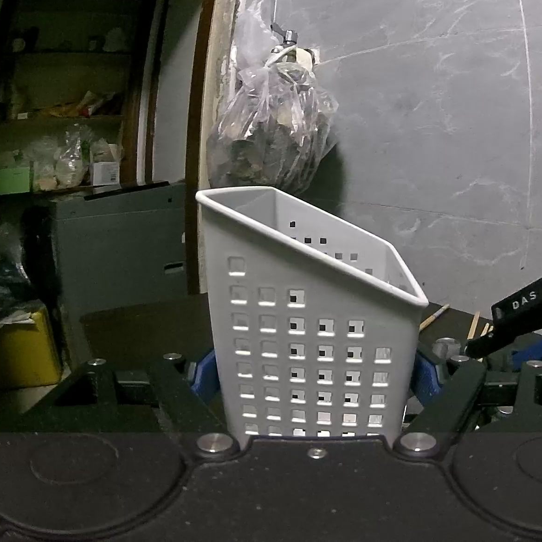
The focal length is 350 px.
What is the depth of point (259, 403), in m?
0.119
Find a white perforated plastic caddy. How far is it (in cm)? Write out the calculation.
Position in the image: (309, 324)
Edges: (210, 317), (422, 311)
Apparent size = sqrt((422 - 210)^2 + (317 - 311)^2) = 212 px
Physical size: about 6.9 cm
Distance from the camera = focal length * physical size / apparent size = 350 * 6.9 / 212 = 11.4 cm
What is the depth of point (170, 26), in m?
1.393
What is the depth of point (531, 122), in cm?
38.5
